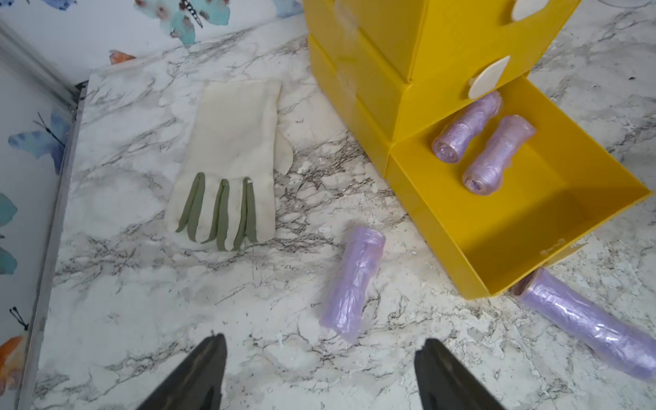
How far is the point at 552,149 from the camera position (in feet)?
1.04

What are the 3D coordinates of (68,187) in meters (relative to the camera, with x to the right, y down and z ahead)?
(-0.396, -0.026, 0.394)

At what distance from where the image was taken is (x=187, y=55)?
471 millimetres

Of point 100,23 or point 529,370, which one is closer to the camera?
point 529,370

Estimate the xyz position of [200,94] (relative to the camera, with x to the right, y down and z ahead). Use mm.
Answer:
(-211, -170, 431)

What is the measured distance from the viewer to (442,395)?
0.247 feet

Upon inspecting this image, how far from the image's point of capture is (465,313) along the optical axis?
0.29 metres

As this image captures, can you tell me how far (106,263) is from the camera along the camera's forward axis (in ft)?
1.10

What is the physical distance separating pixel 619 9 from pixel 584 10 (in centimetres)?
4.8

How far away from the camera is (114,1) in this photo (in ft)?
1.32

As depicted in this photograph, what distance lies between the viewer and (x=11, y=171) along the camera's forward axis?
387 mm

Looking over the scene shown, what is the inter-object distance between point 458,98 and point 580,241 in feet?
0.67

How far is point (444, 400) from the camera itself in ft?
0.24

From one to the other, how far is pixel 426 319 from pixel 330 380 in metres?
0.11

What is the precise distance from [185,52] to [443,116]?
461 mm

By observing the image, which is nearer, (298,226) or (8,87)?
(298,226)

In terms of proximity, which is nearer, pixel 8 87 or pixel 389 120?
pixel 389 120

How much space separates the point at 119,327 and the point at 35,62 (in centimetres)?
44.6

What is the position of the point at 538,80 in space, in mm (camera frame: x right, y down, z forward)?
(298, -167, 390)

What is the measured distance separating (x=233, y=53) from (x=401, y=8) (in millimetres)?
381

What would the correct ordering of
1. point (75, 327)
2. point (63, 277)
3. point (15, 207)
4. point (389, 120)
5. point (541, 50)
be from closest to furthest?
point (389, 120) → point (541, 50) → point (75, 327) → point (63, 277) → point (15, 207)

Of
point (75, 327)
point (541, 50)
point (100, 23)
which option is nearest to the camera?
point (541, 50)

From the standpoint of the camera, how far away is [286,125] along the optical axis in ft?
1.30
